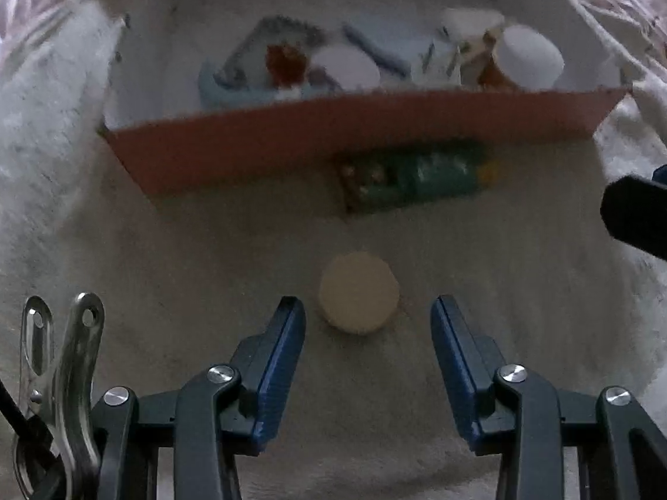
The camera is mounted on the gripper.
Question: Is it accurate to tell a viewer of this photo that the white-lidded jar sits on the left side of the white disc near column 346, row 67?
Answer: No

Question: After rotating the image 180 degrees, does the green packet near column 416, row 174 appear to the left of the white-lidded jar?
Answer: No

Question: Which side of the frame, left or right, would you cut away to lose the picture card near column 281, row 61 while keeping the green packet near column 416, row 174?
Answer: Left

